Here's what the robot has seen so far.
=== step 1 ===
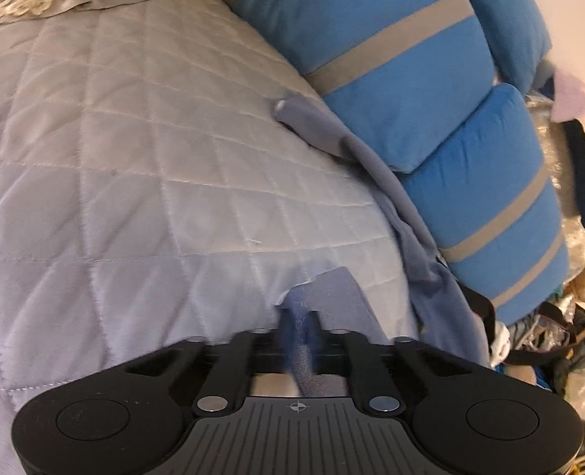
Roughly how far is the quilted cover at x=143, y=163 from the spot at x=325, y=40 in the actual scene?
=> 30.8 centimetres.
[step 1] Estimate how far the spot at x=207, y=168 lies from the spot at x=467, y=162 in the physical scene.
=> 43.4 centimetres.
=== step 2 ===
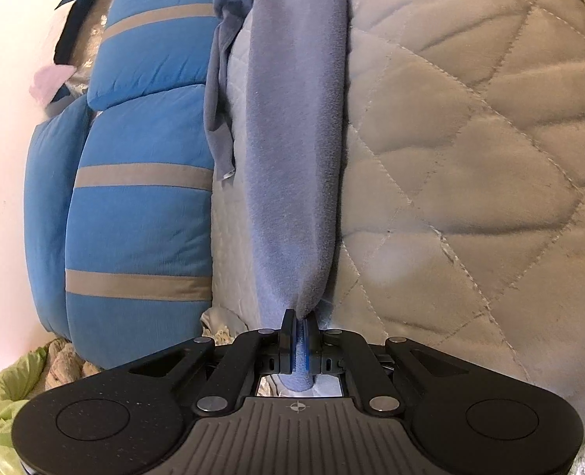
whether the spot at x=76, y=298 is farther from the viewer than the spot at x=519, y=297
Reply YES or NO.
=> YES.
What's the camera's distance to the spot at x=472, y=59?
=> 6.7 centimetres.
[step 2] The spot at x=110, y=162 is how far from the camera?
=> 47.7 centimetres.
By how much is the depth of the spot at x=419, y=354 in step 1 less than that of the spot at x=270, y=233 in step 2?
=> 8.0 centimetres.
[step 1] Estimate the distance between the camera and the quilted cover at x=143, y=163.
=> 13.7 centimetres.
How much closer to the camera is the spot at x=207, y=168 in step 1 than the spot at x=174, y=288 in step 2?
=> 30.2 centimetres.
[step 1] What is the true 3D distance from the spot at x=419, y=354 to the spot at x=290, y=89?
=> 32.8 centimetres.
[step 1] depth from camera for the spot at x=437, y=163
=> 43.8 centimetres.
